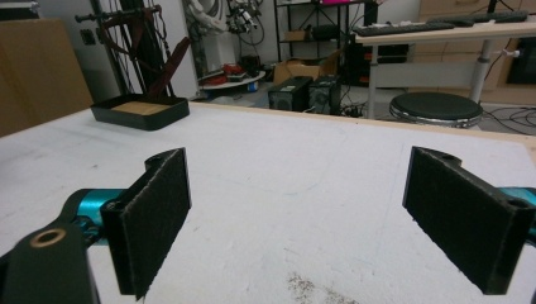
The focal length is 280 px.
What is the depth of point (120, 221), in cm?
6.1
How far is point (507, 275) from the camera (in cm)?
6.5
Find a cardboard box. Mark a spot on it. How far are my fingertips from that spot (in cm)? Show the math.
Where the fingertips would meet: pixel (289, 172), depth ≈ 11.2 cm
Cardboard box: pixel (304, 66), depth ≈ 257.4 cm
Forward = object depth - fingertip depth = 257.4 - 11.2 = 246.2 cm
Right of the fingertips ≈ 33.4 cm
Down from the fingertips ≈ -81.0 cm
Straight-line distance = √(forward² + right² + down²) = √(246.2² + 33.4² + (-81.0)²) = 261.3 cm
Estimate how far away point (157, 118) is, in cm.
47.1
